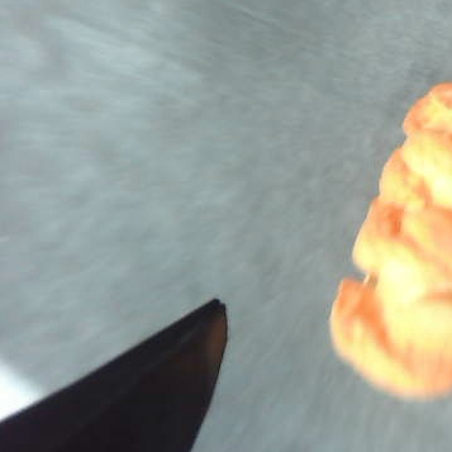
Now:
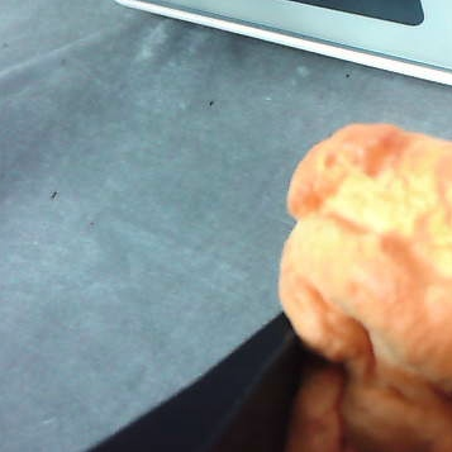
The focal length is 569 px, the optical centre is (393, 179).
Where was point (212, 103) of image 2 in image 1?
out of view
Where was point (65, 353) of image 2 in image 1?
[8, 171]
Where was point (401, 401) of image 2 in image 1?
moved
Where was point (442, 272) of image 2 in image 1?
moved
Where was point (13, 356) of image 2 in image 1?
out of view
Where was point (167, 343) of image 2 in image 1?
[115, 158]
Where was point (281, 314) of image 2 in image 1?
on the gripper
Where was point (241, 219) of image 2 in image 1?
[190, 10]
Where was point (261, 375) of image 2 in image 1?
on the gripper
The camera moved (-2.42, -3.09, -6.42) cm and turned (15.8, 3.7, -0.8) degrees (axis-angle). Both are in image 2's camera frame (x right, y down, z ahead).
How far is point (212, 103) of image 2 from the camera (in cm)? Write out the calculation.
In image 1: out of view, so can't triangulate
Depth ≈ 40.6 cm
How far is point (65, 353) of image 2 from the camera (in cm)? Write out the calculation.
In image 1: (8, 171)
Lens distortion: small
With the camera's turn undone = (8, 171) rotated by (-15.8, -3.7, 0.8) degrees = (-64, 329)
Shift in x = -64 − 65 = -129 px
Pixels from centre = -64 − 393 = -457 px
Depth = (focal length × move right − pixels from centre × move ahead) / shift = (569 × (-2.42) − (-457) × (-6.42)) / (-129) = (-1376.98 − 2933.94) / (-129) = -4310.92 / (-129) = 33.4 cm
